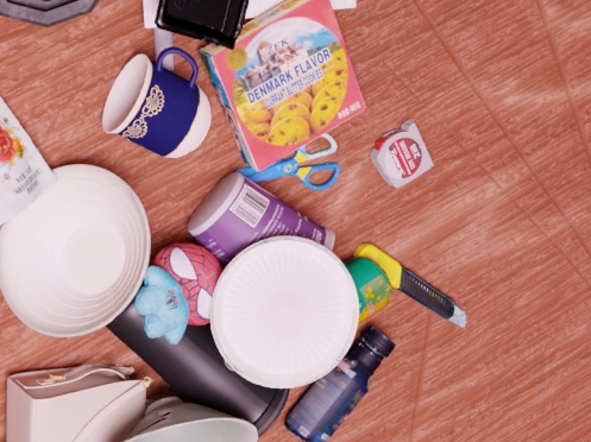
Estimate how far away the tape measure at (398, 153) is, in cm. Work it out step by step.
Opposite edges: (376, 169), (423, 141)
Physical size across the line of sight ~ 6.3 cm
Apparent size = sqrt((423 - 376)**2 + (169 - 141)**2) = 55 px
Focal length ~ 1090 px
Depth = focal length * physical size / apparent size = 1090 * 6.3 / 55 = 124.9 cm
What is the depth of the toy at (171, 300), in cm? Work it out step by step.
Opposite edges: (195, 243), (166, 342)
Physical size across the line of sight ~ 10.5 cm
Apparent size = sqrt((195 - 166)**2 + (342 - 243)**2) = 103 px
Depth = focal length * physical size / apparent size = 1090 * 10.5 / 103 = 111.1 cm
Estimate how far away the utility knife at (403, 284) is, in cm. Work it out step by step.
Opposite edges: (356, 247), (466, 324)
Physical size across the line of sight ~ 16.1 cm
Apparent size = sqrt((466 - 356)**2 + (324 - 247)**2) = 134 px
Depth = focal length * physical size / apparent size = 1090 * 16.1 / 134 = 131.0 cm
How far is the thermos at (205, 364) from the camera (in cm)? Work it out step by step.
Opposite edges: (127, 305), (271, 424)
Physical size across the line of sight ~ 20.5 cm
Apparent size = sqrt((271 - 127)**2 + (424 - 305)**2) = 187 px
Depth = focal length * physical size / apparent size = 1090 * 20.5 / 187 = 119.5 cm
